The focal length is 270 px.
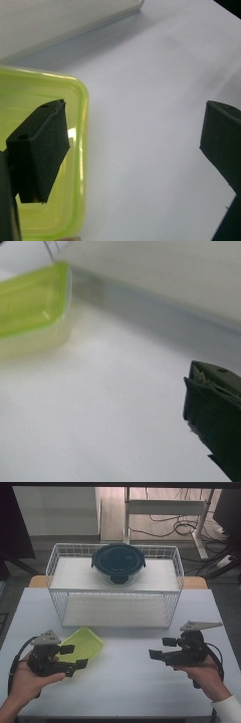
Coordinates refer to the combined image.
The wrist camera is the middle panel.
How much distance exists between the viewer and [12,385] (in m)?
0.30

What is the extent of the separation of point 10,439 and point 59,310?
5.71 inches

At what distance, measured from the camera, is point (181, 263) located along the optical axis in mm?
331

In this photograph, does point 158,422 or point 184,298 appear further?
point 184,298

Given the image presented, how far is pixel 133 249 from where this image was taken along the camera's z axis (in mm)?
372

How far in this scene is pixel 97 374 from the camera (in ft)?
0.94

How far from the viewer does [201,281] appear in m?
0.31

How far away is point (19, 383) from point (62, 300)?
108 millimetres

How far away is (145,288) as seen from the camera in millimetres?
322

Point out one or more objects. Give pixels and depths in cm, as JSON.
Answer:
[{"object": "container", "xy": [15, 310], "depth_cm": 30.8}]

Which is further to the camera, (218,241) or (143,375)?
(218,241)

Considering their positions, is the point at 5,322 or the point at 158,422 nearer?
the point at 158,422

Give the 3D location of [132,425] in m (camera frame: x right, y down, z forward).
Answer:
(0.009, 0.057, 0.246)

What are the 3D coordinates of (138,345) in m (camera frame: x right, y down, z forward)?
(0.017, -0.016, 0.295)

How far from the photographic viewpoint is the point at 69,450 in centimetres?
24.2

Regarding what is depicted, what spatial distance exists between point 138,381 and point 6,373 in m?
0.16

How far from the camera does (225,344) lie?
27.4 cm

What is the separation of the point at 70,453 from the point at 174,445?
0.09 metres
